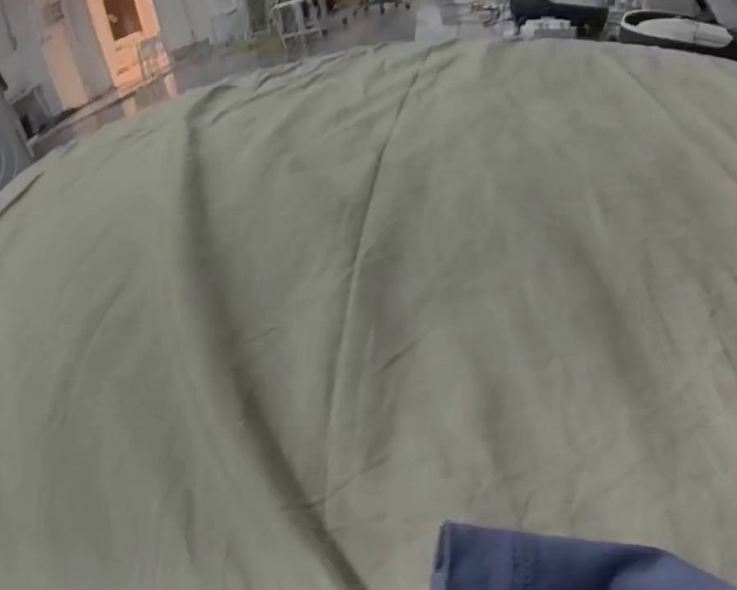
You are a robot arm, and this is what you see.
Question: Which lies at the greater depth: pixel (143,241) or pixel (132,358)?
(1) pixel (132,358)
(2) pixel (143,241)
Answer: (2) pixel (143,241)

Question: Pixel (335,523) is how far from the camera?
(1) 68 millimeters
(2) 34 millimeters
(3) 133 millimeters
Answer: (3) 133 millimeters

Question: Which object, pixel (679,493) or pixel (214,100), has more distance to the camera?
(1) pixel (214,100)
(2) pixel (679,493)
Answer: (1) pixel (214,100)

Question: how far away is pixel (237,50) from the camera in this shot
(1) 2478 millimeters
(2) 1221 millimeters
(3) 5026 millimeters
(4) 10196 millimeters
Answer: (3) 5026 millimeters

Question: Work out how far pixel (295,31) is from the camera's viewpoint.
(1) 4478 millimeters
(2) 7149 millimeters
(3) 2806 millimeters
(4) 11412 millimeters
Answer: (1) 4478 millimeters

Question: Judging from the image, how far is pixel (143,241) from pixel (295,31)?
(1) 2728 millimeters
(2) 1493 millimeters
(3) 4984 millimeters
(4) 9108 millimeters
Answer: (3) 4984 millimeters

